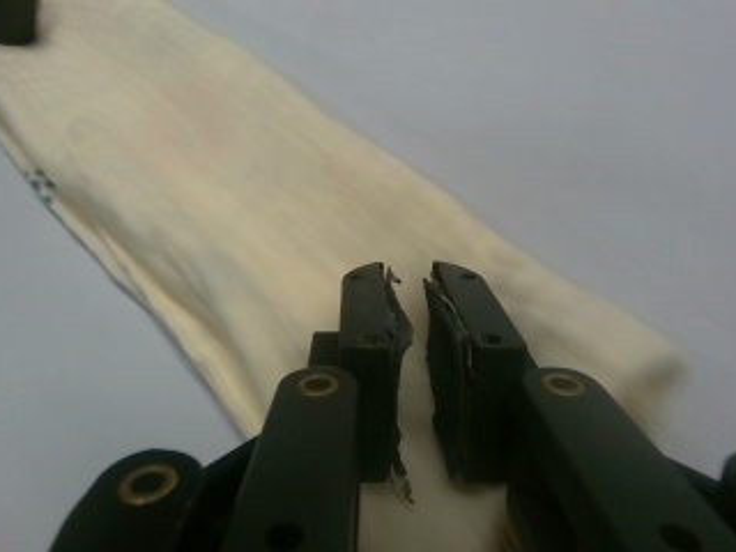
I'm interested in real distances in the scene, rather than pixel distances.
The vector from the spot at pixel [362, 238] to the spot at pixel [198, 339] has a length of 1.7 inches.
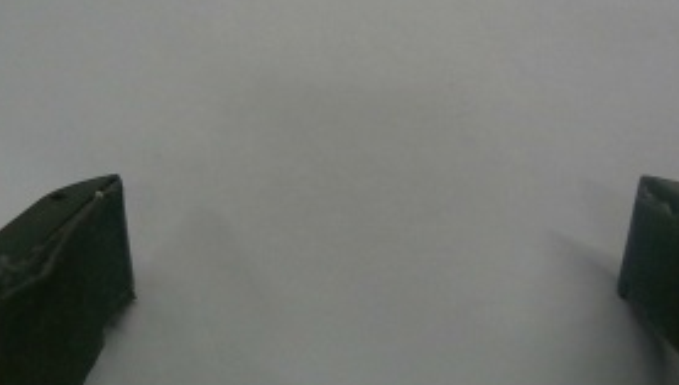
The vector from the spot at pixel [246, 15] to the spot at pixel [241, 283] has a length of 3.1 inches.
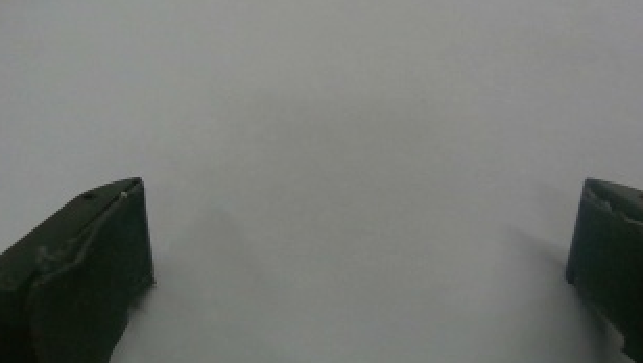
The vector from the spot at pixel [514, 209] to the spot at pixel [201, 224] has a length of 2.9 inches.
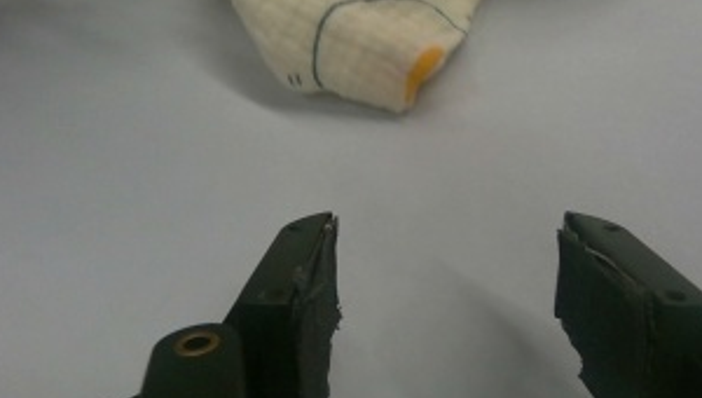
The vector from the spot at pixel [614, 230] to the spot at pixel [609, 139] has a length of 2.8 inches.
